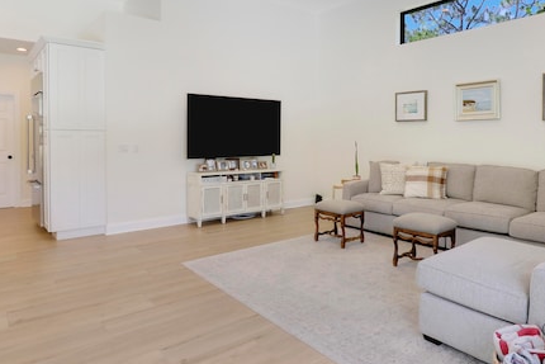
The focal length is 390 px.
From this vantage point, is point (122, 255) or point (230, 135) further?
point (230, 135)

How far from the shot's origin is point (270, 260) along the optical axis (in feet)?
13.2

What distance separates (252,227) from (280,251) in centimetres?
124

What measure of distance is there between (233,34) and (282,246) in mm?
3416

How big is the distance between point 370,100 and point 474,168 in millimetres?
2100

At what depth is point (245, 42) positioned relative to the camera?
6127mm

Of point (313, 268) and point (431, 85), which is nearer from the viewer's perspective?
point (313, 268)

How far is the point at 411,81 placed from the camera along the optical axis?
5.38m

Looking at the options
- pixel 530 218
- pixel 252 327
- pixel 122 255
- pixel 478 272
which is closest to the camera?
pixel 478 272

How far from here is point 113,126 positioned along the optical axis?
17.1ft

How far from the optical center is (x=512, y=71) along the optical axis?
4.22m

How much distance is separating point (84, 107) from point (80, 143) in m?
0.45

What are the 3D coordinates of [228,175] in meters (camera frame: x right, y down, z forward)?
(-0.61, -0.10, 5.85)

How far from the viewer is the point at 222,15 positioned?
5.87 meters

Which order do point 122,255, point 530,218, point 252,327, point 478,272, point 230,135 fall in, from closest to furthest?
point 478,272, point 252,327, point 530,218, point 122,255, point 230,135

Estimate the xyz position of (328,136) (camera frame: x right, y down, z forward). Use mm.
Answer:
(1027, -822, 6896)

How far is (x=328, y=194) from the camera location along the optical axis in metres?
7.05

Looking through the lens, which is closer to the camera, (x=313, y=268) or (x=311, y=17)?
(x=313, y=268)

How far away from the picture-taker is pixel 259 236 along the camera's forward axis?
5008 mm

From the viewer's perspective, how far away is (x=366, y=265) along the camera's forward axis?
12.4 ft

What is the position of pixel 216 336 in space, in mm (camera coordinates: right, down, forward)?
(-337, 963, 2585)

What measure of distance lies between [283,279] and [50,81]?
3.58 meters

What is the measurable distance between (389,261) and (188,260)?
202cm
